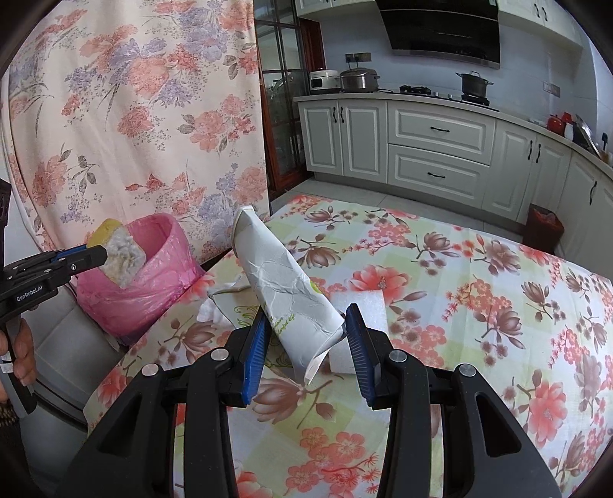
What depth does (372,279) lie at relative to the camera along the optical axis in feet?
1.017

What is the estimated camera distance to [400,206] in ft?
5.255

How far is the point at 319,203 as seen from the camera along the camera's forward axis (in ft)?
1.596

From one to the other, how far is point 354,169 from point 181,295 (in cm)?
171.7

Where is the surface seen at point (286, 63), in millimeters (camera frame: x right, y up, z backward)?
(-193, 1735, -1642)

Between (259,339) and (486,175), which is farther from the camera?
(486,175)

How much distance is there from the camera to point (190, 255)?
1.288 feet

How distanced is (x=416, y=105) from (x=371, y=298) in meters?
1.525

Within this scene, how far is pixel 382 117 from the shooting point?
53.91 inches

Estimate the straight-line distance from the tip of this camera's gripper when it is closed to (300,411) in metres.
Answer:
0.131

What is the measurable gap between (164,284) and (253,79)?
1.961ft

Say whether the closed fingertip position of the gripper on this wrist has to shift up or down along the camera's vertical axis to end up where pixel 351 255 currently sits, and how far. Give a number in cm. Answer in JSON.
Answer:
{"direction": "up", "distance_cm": 3.3}

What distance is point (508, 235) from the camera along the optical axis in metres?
1.198

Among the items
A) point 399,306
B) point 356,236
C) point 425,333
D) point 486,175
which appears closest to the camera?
point 425,333

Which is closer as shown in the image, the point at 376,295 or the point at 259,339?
the point at 259,339

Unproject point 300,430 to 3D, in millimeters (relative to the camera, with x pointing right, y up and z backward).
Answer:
(-7, -164, -175)

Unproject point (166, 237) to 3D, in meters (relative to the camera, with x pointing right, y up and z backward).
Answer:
(-0.302, 0.034, -0.439)

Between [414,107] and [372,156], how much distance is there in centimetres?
51.3

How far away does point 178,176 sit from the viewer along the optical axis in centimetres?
49.0

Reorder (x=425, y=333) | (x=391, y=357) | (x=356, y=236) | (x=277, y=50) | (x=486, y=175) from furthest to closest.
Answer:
(x=277, y=50) > (x=486, y=175) > (x=356, y=236) > (x=425, y=333) > (x=391, y=357)

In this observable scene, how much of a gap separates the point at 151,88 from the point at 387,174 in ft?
5.282

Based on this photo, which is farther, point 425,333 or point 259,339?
point 425,333

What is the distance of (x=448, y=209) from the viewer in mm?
1479

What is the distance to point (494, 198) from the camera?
1.181 meters

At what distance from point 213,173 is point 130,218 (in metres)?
0.254

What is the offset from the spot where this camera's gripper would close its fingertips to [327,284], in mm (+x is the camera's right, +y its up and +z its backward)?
(25, -5, -185)

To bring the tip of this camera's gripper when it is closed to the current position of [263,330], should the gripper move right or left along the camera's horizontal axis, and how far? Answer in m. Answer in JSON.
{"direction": "left", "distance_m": 0.021}
